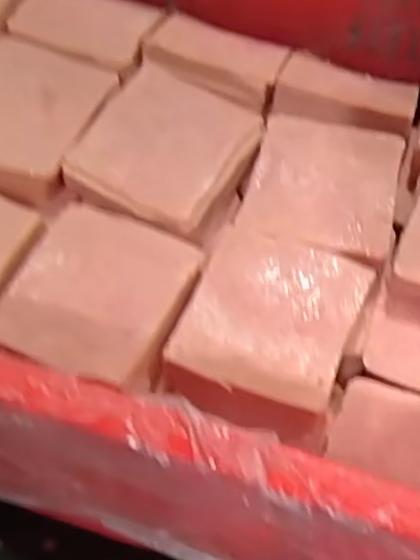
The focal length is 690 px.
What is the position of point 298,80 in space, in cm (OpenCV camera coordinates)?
(5.8, -12.8, 45.3)

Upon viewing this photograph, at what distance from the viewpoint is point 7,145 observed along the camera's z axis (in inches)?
17.50

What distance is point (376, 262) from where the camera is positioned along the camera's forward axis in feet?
1.249

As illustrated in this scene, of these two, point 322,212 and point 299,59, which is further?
point 299,59

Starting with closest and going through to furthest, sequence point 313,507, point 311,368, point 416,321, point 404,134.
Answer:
point 313,507, point 311,368, point 416,321, point 404,134

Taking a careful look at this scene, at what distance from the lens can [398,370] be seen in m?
0.377

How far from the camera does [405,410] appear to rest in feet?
1.180

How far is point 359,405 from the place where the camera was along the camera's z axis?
36.3cm

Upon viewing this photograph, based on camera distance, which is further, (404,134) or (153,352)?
(404,134)

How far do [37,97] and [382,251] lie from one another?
0.234 metres

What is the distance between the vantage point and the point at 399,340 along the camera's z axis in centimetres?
38.5

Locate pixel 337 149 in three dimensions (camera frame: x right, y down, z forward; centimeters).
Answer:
(7.9, -8.0, 42.5)

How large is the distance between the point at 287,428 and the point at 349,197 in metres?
0.140

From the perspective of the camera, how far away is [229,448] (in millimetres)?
238

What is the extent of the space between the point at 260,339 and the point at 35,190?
177 millimetres

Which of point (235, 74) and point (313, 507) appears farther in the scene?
point (235, 74)

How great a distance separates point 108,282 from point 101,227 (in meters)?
0.036

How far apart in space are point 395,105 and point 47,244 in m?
0.233

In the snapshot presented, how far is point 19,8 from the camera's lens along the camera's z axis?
495 mm

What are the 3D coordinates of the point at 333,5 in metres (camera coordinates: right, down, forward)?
(0.086, -0.189, 0.486)

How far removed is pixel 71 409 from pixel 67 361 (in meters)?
0.114

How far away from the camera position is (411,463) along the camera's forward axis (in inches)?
13.75

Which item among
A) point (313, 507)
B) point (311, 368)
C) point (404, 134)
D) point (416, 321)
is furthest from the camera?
point (404, 134)
